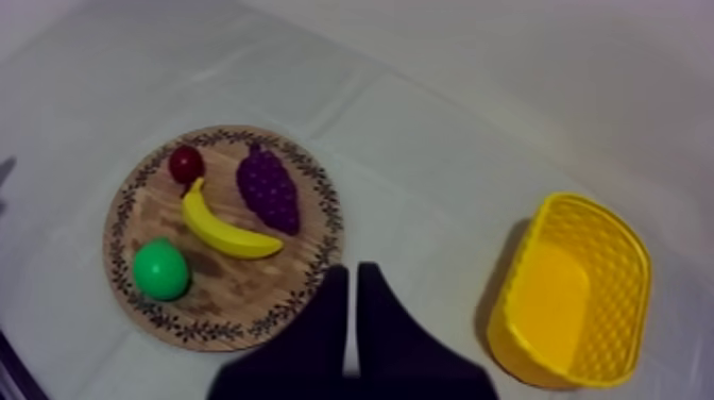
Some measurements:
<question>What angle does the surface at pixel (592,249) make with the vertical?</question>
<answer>Around 11°</answer>
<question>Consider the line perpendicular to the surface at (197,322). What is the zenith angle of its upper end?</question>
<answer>Around 8°</answer>
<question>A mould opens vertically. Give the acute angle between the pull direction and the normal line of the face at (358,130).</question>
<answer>Around 0°</answer>
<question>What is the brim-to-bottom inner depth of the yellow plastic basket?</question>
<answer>Around 0.105 metres</answer>
